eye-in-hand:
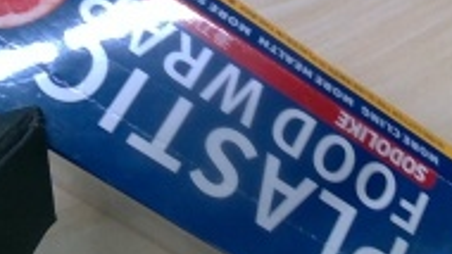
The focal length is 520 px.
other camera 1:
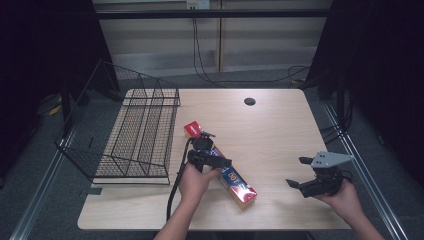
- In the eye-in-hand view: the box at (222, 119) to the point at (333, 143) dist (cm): 2.5
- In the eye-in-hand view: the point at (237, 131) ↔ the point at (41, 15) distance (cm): 4.5
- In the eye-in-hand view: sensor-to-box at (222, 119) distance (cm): 10.6
